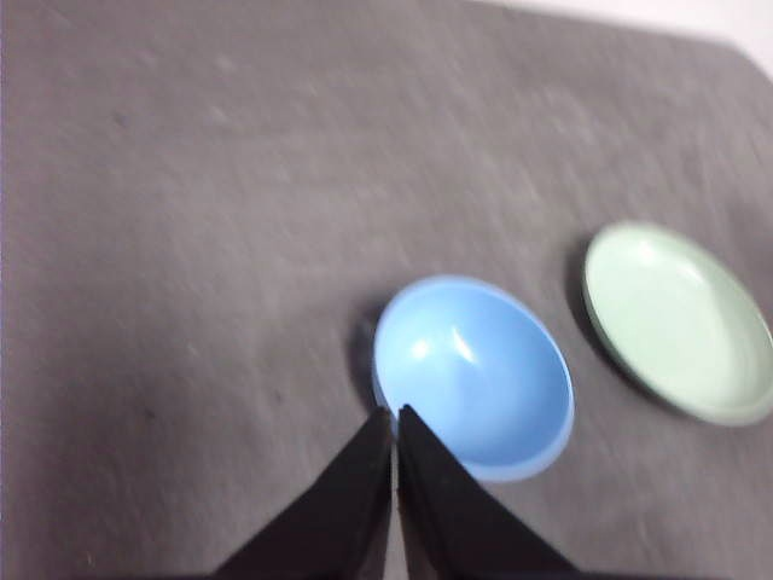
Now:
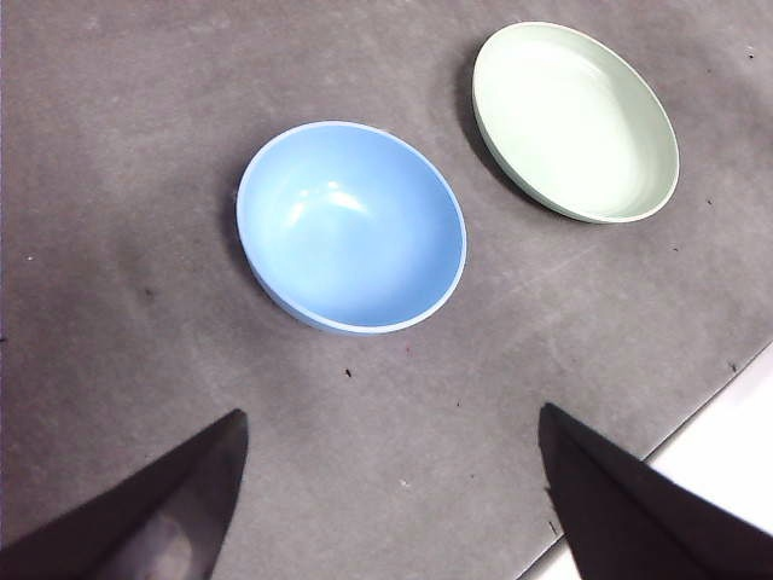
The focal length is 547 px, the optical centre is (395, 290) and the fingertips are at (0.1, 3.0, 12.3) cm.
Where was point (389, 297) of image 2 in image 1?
[497, 446]
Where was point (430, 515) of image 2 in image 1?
out of view
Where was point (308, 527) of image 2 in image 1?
out of view
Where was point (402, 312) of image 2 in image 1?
[507, 462]
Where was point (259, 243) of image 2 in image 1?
[387, 374]
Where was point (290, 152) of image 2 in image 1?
[425, 301]
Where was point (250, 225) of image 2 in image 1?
[382, 356]
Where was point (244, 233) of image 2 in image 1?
[379, 362]
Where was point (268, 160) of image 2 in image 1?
[407, 304]
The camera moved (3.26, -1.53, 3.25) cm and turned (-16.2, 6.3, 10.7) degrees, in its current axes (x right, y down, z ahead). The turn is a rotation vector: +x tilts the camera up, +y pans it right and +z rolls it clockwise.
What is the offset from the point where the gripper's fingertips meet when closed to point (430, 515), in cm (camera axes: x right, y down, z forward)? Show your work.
In image 1: out of view, so can't triangulate
Depth by eye ≈ 32.1 cm
Right of the camera = (x - centre x) · depth / focal length = (430 - 395) · 32.1 / 547 = 2.1 cm
Down from the camera = (y - centre y) · depth / focal length = (515 - 290) · 32.1 / 547 = 13.2 cm
Offset = (right, down, depth) - fingertips = (2.1, 13.2, 32.1) - (0.1, 3.0, 12.3) = (2.0, 10.2, 19.8) cm
Between the fingers? no
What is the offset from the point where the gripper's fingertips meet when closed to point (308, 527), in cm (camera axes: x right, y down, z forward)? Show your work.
In image 1: out of view, so can't triangulate
Depth by eye ≈ 29.6 cm
Right of the camera = (x - centre x) · depth / focal length = (308 - 395) · 29.6 / 547 = -4.7 cm
Down from the camera = (y - centre y) · depth / focal length = (527 - 290) · 29.6 / 547 = 12.8 cm
Offset = (right, down, depth) - fingertips = (-4.7, 12.8, 29.6) - (0.1, 3.0, 12.3) = (-4.8, 9.8, 17.3) cm
Between the fingers? no
